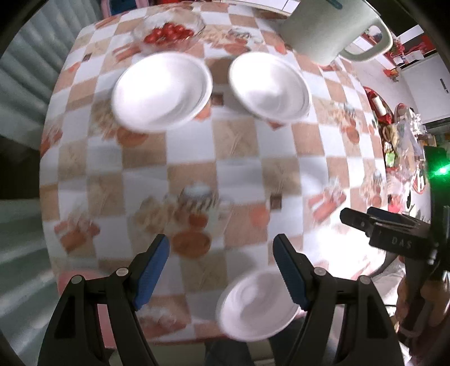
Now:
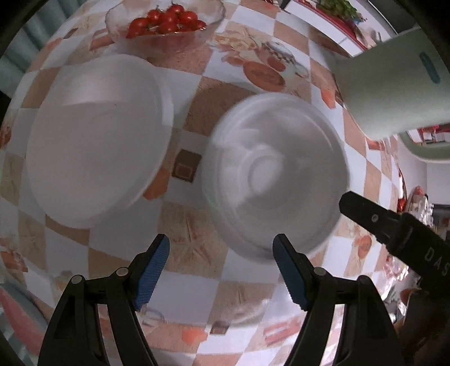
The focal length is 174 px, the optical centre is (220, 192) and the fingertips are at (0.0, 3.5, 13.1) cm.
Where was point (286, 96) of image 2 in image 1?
[254, 53]
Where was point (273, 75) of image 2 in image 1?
[242, 48]
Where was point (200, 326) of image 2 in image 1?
[261, 203]
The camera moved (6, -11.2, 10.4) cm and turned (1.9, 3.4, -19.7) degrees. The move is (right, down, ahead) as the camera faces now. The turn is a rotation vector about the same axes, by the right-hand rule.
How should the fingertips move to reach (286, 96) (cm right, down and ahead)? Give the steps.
Match in image 1: (254, 53)
Lens distortion: too large to triangulate
Estimated depth ~ 12.2 cm
Right of the camera ~ 5.6 cm
Down from the camera ~ -8.0 cm
Offset = (right, down, depth) - fingertips = (5.6, -8.0, 12.2) - (0.0, 3.5, 13.1) = (5.6, -11.5, -0.9) cm
Between the fingers? no
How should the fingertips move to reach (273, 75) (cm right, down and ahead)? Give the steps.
Match in image 1: (242, 48)
Lens distortion: too large to triangulate
Estimated depth ~ 17.2 cm
Right of the camera ~ 6.5 cm
Down from the camera ~ -14.4 cm
Offset = (right, down, depth) - fingertips = (6.5, -14.4, 17.2) - (0.0, 3.5, 13.1) = (6.5, -17.9, 4.1) cm
Between the fingers? no
